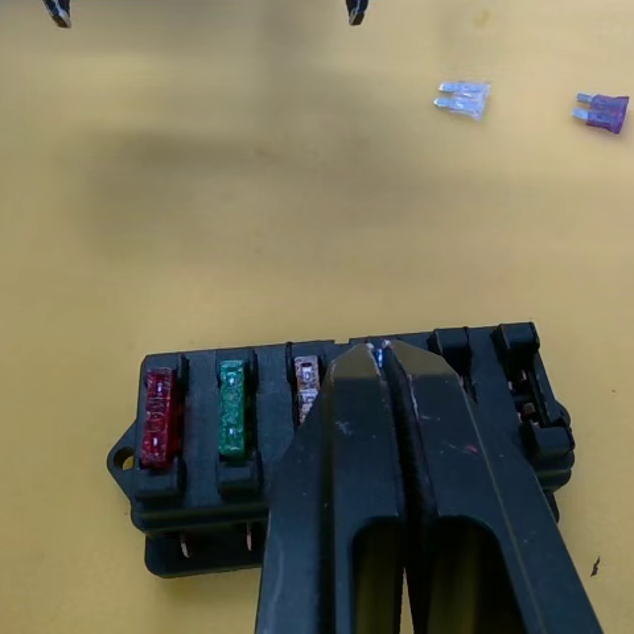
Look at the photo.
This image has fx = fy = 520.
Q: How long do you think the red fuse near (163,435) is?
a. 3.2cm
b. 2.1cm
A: b.
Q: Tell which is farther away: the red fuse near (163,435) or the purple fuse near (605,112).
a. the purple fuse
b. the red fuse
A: a.
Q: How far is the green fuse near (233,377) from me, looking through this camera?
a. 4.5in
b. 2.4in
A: a.
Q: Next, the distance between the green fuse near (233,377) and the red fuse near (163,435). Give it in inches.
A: 0.7in.
